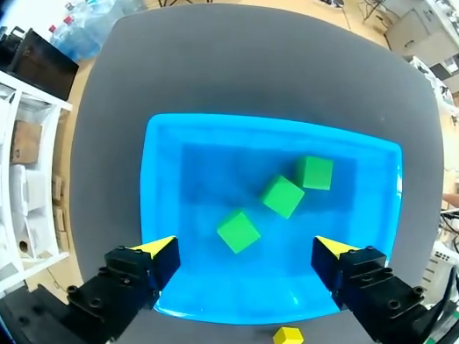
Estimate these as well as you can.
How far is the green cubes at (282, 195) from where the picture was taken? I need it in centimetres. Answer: About 16.4 cm
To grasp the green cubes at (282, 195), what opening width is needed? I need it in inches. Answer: About 1.2 in
